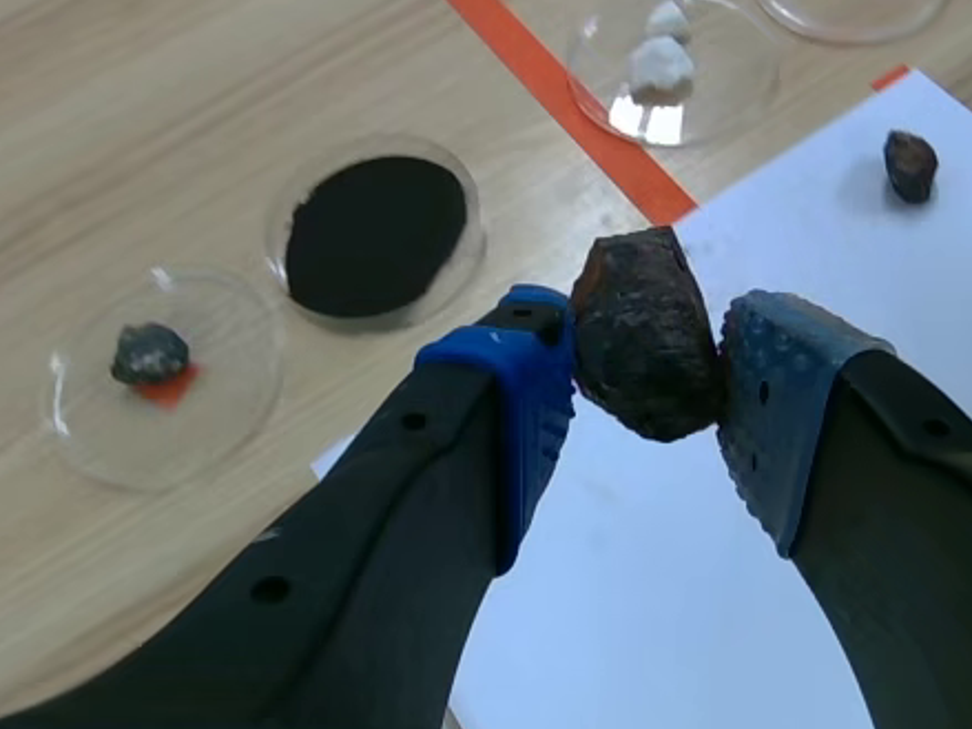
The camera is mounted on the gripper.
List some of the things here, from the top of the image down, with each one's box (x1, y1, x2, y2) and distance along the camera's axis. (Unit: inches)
white rock: [647, 0, 691, 44], 15.5 in
white rock: [629, 35, 695, 97], 14.9 in
clear petri dish: [263, 133, 487, 332], 14.0 in
black powder: [283, 157, 467, 319], 14.1 in
clear petri dish: [46, 268, 283, 490], 13.0 in
dark gray rock: [111, 324, 190, 386], 12.7 in

